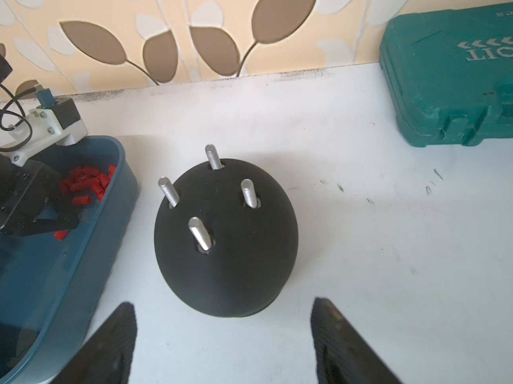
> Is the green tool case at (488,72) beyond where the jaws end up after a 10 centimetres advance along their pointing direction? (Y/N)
Y
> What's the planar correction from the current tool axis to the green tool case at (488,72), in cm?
27.7 right and 4.7 up
